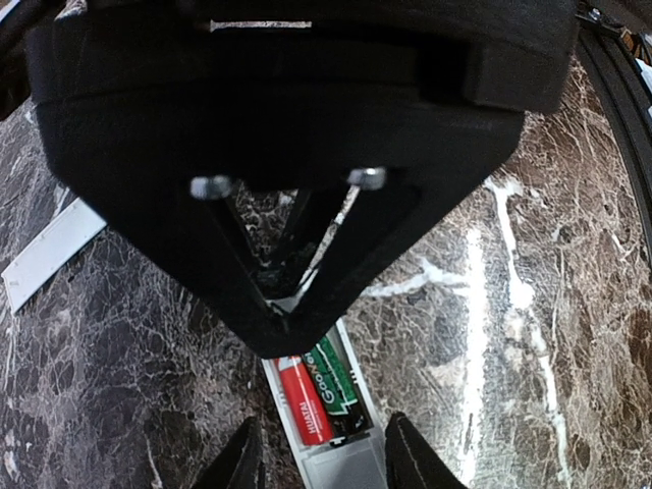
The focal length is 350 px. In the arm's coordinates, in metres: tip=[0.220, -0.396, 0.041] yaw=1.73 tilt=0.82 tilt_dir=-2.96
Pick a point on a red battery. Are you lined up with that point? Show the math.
Red battery: pixel (309, 413)
Where the gripper would land if lowered straight down: (326, 429)
Gap right in the image ~ -0.005 m
Gap up in the image ~ 0.006 m
Image right, in the arm's axes = (cos(yaw), sin(yaw)) = (cos(1.73), sin(1.73)) = (-0.159, 0.987)
Image up, in the arm's axes = (-sin(yaw), cos(yaw)) = (-0.987, -0.159)
Move = gap right * image right + gap up * image up = -0.005 * (-0.159, 0.987) + 0.006 * (-0.987, -0.159) = (-0.005, -0.006) m
Goal = tip + move = (0.220, -0.396) + (-0.005, -0.006) = (0.215, -0.402) m
Distance to move = sqrt((-0.005)**2 + (-0.006)**2) = 0.008 m
Lined up (within 0.02 m)? 0.008 < 0.02, so yes
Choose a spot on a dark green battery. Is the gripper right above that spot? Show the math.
Dark green battery: pixel (331, 379)
Where the gripper would land if lowered straight down: (326, 429)
Gap right in the image ~ 0.002 m
Gap up in the image ~ 0.016 m
Image right, in the arm's axes = (cos(yaw), sin(yaw)) = (cos(1.73), sin(1.73)) = (-0.159, 0.987)
Image up, in the arm's axes = (-sin(yaw), cos(yaw)) = (-0.987, -0.159)
Move = gap right * image right + gap up * image up = 0.002 * (-0.159, 0.987) + 0.016 * (-0.987, -0.159) = (-0.016, -0.001) m
Goal = tip + move = (0.220, -0.396) + (-0.016, -0.001) = (0.204, -0.397) m
Distance to move = sqrt((-0.016)**2 + (-0.001)**2) = 0.016 m
Lined up (within 0.02 m)? 0.016 < 0.02, so yes
